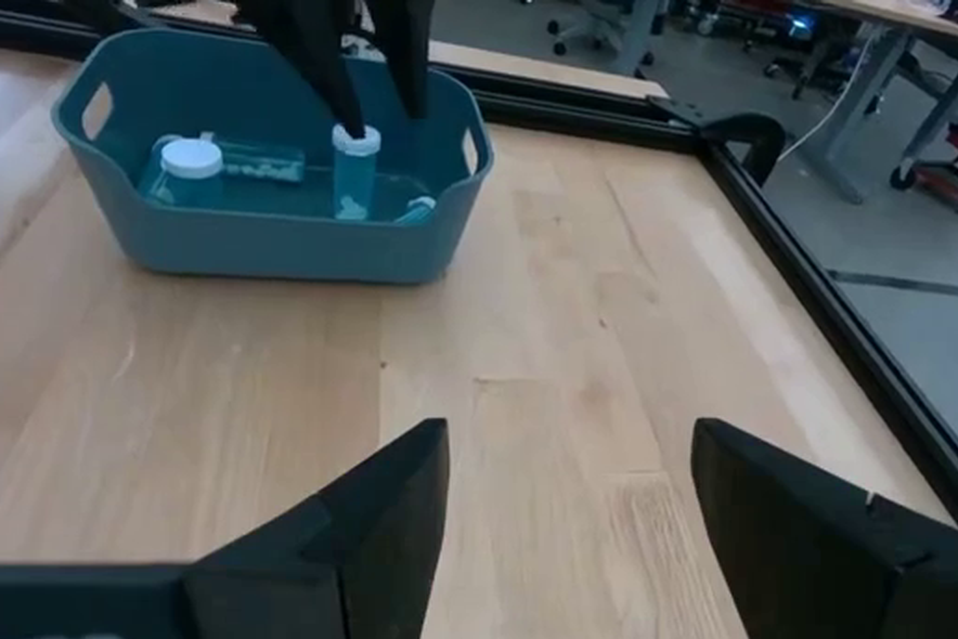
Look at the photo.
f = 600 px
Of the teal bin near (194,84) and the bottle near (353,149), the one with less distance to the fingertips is the bottle.
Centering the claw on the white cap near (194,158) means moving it seventeen centimetres left and four centimetres up.
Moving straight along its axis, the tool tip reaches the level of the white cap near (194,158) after twenty-one centimetres.
